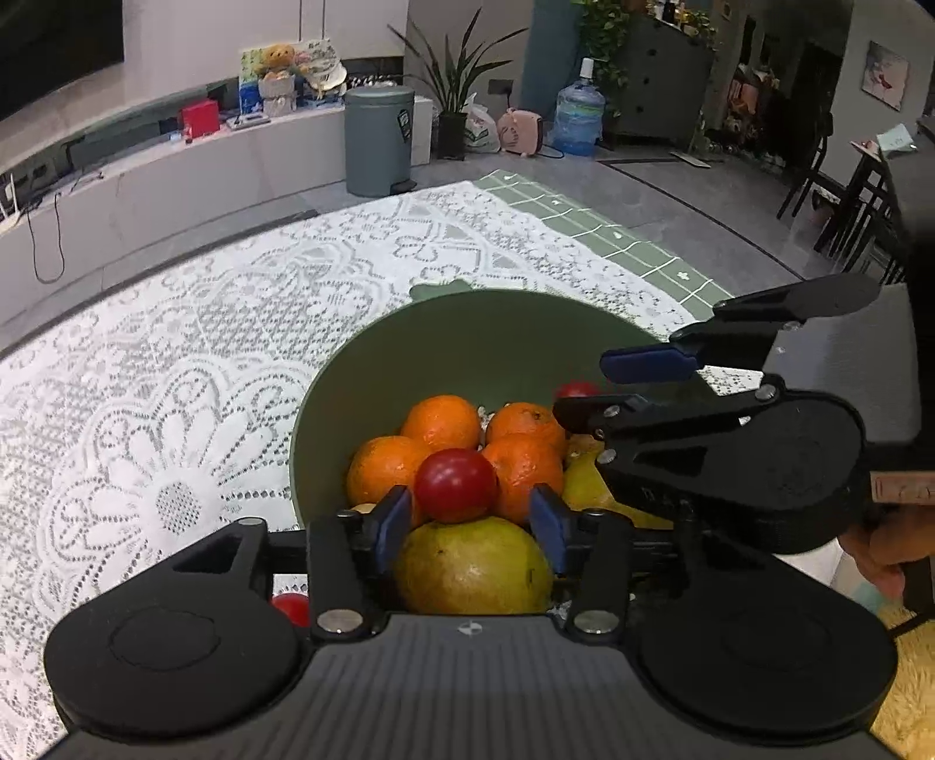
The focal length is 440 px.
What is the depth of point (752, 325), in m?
0.15
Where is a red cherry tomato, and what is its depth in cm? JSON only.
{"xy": [456, 486], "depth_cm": 16.4}
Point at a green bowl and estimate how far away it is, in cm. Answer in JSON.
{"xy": [495, 349], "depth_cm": 24.6}
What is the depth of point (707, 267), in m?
1.40
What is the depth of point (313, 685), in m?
0.04
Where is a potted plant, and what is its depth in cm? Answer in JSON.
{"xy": [449, 83], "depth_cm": 158.5}
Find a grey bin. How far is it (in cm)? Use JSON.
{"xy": [378, 114], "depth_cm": 123.1}
